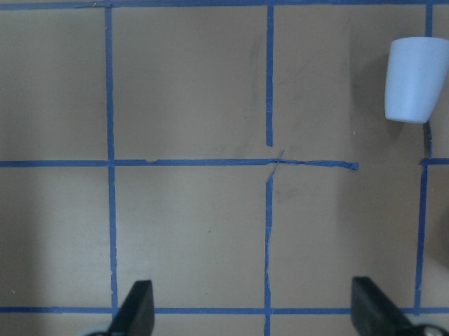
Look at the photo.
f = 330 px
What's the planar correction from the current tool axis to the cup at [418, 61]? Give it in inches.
9.3 inches to the right, 6.7 inches up
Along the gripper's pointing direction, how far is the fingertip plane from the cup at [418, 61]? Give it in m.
Approximately 0.282 metres
